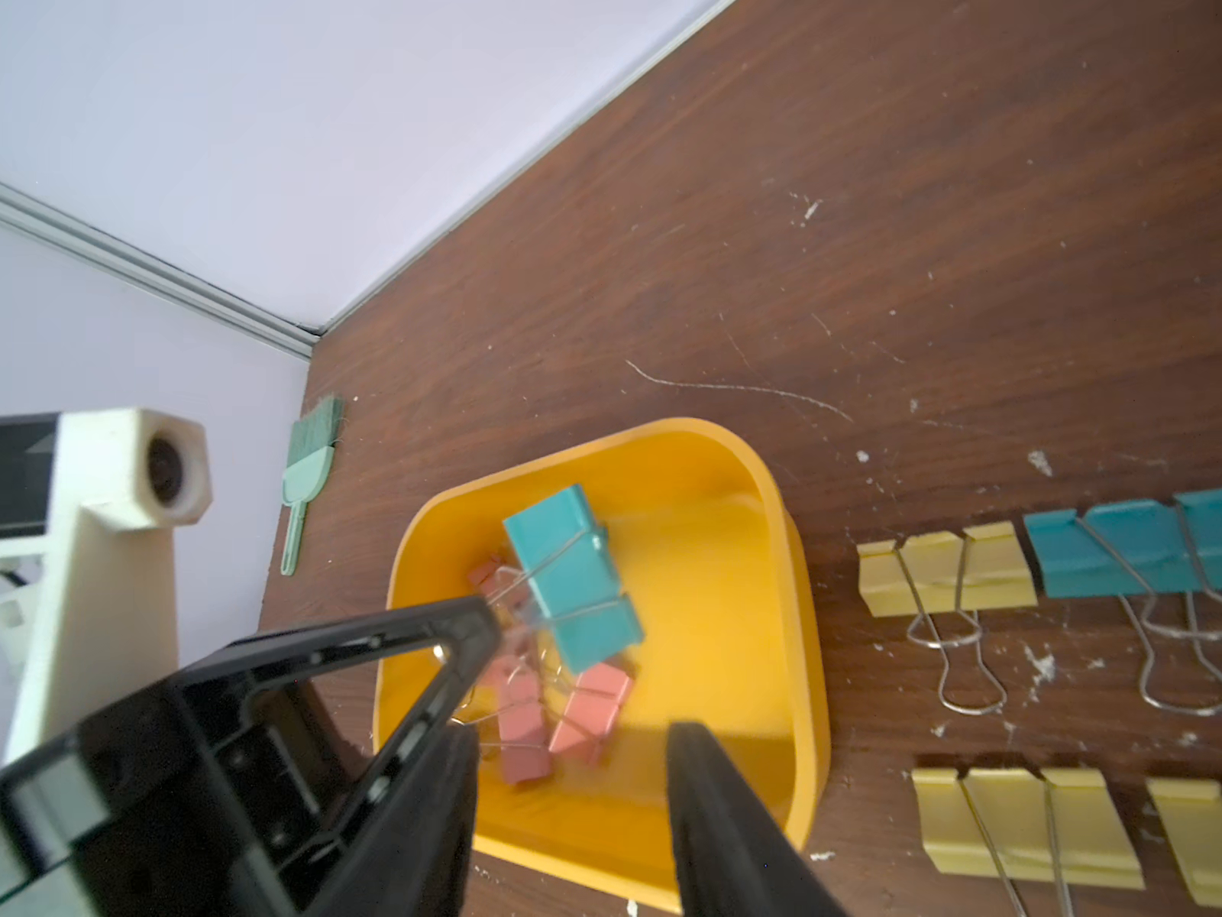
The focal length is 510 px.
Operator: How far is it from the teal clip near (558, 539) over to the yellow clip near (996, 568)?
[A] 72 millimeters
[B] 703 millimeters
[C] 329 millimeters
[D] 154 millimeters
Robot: D
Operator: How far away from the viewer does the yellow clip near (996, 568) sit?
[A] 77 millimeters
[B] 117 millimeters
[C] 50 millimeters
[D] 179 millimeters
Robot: D
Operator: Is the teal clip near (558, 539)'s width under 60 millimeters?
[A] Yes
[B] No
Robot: A
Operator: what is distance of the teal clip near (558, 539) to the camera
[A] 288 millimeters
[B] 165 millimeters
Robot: B
